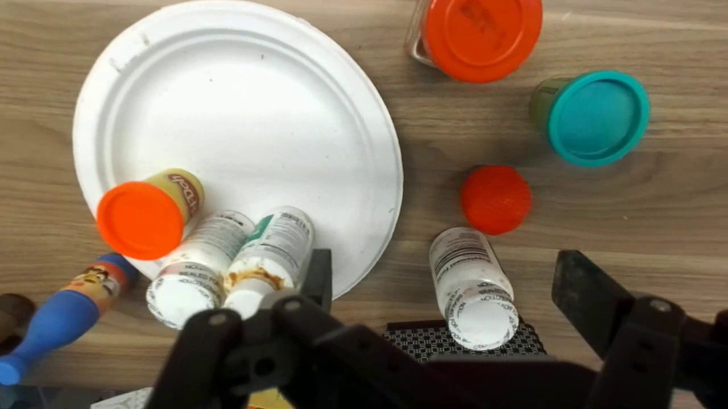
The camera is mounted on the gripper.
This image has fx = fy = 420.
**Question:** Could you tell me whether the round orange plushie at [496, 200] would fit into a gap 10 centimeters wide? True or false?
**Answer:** true

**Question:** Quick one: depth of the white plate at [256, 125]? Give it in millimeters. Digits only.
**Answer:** 281

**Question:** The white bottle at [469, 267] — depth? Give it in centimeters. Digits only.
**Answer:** 24.9

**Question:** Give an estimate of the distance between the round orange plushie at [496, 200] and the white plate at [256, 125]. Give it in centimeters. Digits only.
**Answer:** 16.4

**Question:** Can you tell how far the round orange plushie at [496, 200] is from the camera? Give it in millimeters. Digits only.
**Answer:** 253

